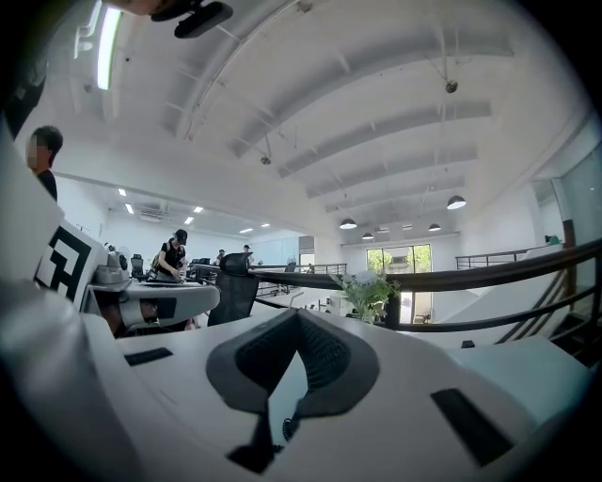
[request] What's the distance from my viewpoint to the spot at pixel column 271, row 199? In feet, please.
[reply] 13.0 ft from the camera.
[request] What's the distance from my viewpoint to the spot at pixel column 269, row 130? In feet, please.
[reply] 7.6 ft from the camera.
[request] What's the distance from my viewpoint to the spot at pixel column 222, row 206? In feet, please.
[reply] 9.7 ft from the camera.
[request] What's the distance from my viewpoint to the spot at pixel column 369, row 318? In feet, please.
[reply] 1.2 ft from the camera.
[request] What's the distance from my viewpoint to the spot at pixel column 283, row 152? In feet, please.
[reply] 10.5 ft from the camera.
